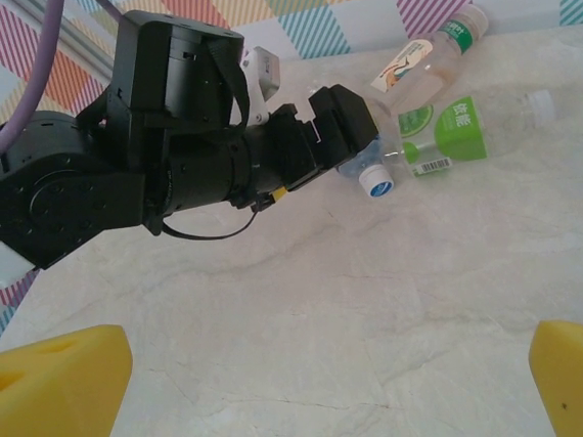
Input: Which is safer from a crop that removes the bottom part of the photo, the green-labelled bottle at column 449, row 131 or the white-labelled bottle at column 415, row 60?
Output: The white-labelled bottle.
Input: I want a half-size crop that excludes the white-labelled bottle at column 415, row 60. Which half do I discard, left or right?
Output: Right.
